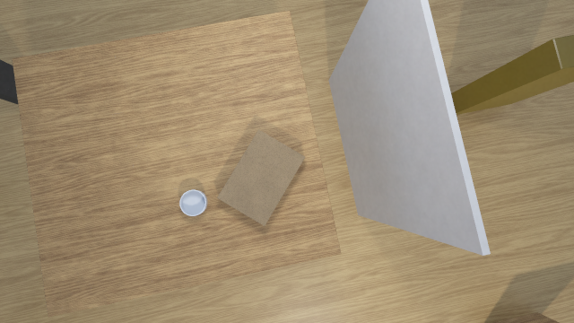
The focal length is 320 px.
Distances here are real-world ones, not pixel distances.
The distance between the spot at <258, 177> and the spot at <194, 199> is 228 mm.
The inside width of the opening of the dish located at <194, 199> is 78 mm.
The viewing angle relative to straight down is 5°.
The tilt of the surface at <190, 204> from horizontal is 0°.
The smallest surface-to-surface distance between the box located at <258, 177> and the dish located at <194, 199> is 37 mm.
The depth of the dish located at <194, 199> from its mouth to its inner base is 23 mm.
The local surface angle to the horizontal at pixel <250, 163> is 0°.
